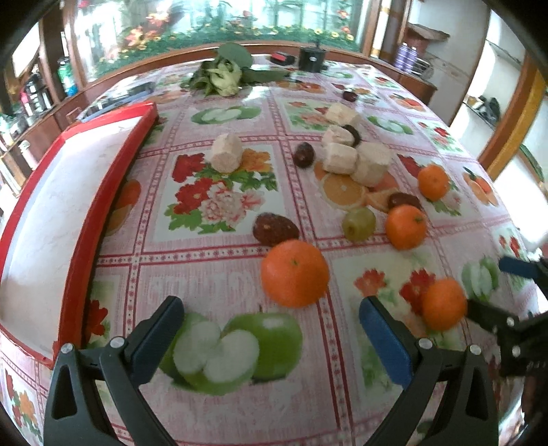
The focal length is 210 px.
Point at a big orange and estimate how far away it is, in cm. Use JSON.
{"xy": [294, 270], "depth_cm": 9.5}
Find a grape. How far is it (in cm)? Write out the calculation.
Pixel: (360, 222)
Endpoints: (355, 208), (363, 240)
Size in pixels = sqrt((363 - 355)**2 + (240 - 208)**2) = 33 px
Real size ~ 2.2 cm
Distance = focal length * real size / size in pixels = 210 * 2.2 / 33 = 14.0 cm
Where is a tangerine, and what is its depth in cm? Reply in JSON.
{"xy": [406, 222], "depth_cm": 12.3}
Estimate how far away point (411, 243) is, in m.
0.124
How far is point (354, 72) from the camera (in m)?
0.387
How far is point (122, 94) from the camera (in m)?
0.280
